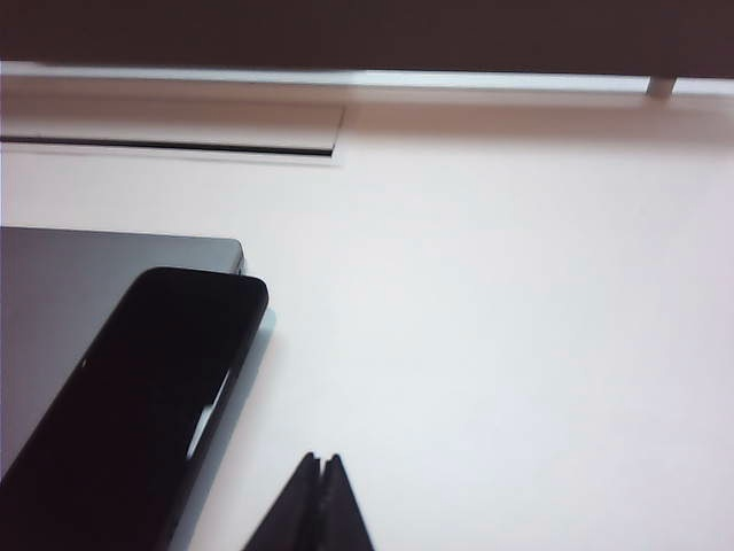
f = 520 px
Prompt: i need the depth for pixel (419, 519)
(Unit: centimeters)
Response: Pixel (419, 519) sits about 24.3 cm away.

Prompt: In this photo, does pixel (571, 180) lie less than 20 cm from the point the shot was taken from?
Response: No

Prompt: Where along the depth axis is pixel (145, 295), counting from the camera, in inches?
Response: Pixel (145, 295) sits about 11.8 in away.

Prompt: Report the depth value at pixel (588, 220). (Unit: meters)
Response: Looks like 0.400 m.

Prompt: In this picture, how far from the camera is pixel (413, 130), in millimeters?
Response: Close to 501 mm.

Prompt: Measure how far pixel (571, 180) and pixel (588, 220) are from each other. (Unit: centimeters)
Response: About 5.4 cm apart.

